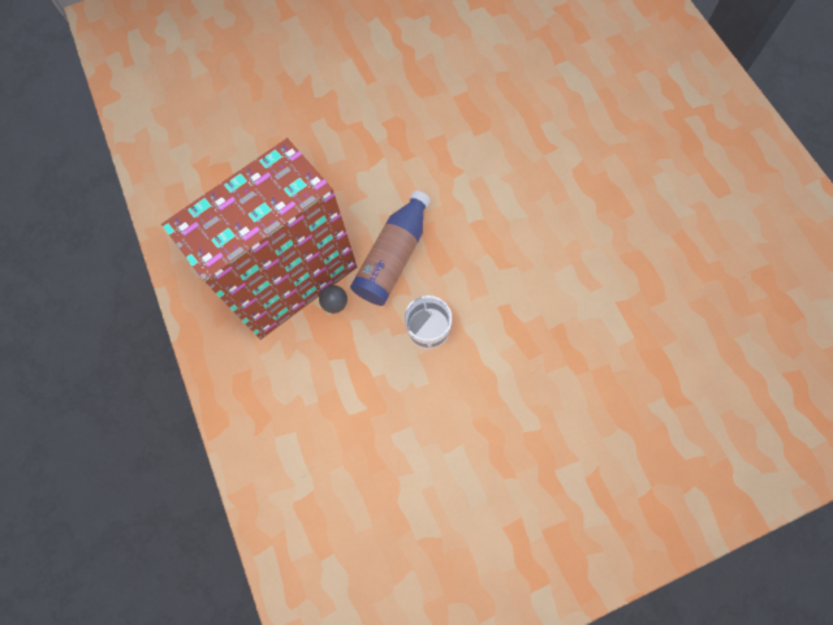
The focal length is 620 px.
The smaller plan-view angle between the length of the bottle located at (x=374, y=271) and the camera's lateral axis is 64°.
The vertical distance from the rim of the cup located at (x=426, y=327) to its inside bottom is 46mm.
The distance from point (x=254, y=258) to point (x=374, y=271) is 204mm.
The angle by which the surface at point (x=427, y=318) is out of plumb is 90°.
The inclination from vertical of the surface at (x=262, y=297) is 0°.
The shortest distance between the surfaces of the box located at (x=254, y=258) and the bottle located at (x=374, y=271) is 14mm.
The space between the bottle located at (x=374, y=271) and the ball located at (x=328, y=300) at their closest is 9mm.
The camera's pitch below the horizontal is 71°.
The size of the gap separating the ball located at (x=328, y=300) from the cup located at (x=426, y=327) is 93mm.
